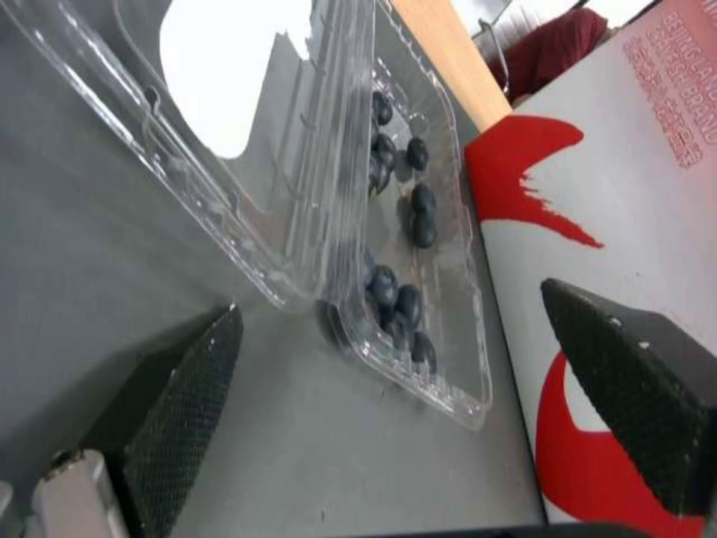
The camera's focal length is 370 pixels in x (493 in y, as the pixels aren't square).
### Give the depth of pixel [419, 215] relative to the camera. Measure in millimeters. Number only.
234

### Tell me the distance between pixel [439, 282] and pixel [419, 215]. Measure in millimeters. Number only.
34

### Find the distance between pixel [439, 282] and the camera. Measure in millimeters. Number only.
231

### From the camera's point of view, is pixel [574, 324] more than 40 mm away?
Yes.

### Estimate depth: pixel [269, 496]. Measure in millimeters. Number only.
108

